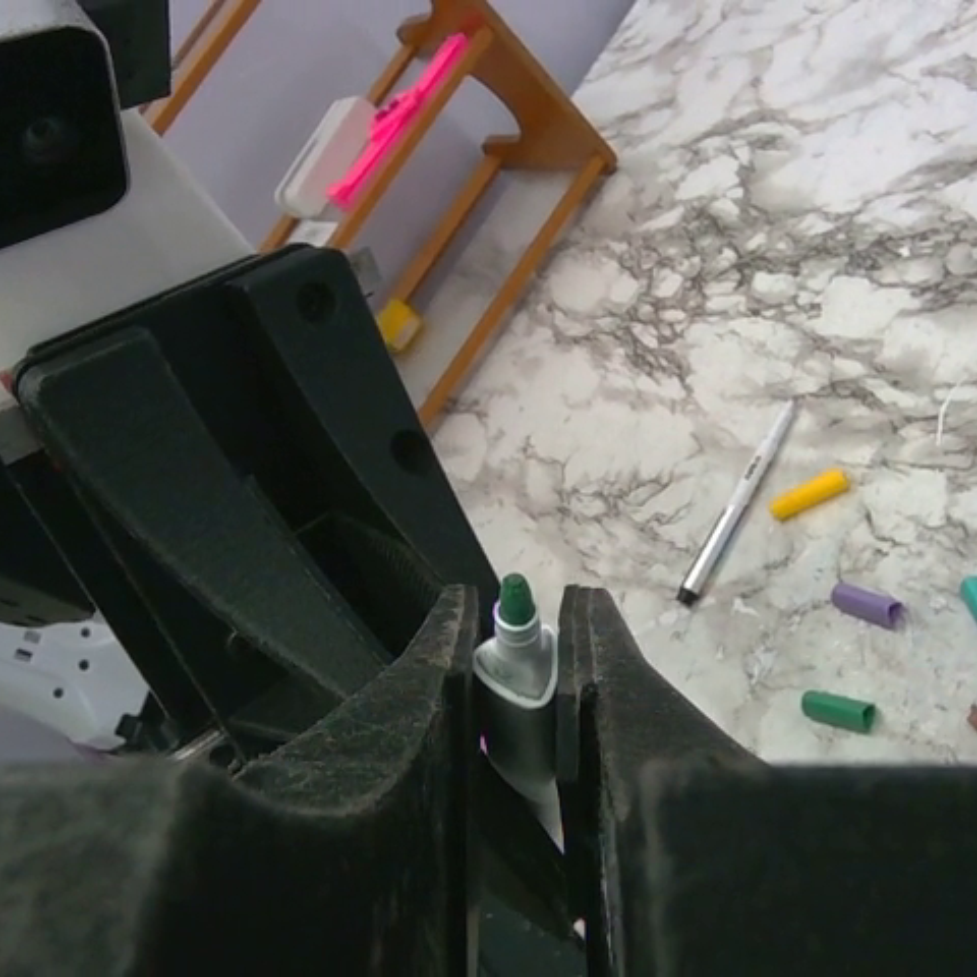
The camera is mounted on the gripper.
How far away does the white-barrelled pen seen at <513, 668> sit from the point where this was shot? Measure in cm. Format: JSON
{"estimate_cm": 11.8}
